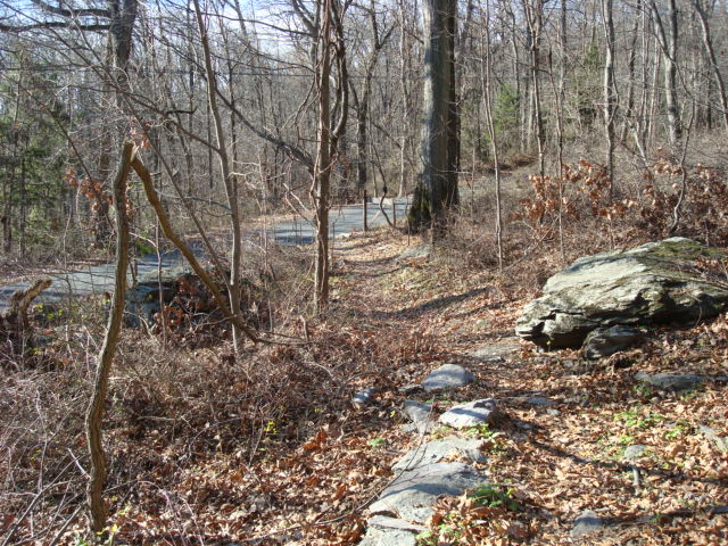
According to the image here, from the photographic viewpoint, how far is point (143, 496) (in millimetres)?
4715

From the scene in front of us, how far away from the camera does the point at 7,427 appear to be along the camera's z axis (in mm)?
4762

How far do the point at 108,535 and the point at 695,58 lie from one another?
31253 mm

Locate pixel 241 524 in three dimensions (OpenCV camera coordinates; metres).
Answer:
(-0.88, 1.81, 4.21)

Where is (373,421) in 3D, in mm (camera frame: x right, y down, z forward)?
(89, 1361, 5379)

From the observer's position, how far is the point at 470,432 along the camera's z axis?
4641 millimetres

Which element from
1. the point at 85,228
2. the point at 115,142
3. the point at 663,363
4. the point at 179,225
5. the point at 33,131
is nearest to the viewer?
the point at 663,363

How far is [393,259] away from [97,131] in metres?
6.54

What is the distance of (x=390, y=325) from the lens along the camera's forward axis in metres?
7.64

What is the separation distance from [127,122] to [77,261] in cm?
292

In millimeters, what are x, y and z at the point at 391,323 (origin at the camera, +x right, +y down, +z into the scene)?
(373, 678, 7855)

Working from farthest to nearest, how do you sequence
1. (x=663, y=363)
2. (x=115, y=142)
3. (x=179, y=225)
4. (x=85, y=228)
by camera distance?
(x=179, y=225) > (x=115, y=142) > (x=85, y=228) > (x=663, y=363)

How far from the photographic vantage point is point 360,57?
17.8 metres

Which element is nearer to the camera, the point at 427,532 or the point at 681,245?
the point at 427,532

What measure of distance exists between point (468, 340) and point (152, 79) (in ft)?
17.0

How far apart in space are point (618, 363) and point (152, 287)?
698 cm

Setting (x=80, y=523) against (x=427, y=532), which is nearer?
(x=427, y=532)

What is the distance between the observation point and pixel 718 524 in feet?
10.5

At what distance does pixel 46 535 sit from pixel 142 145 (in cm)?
375

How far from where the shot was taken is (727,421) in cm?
423

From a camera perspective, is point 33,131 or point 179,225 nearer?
point 179,225

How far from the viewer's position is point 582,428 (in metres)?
4.65

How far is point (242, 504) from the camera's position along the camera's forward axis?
4.43m
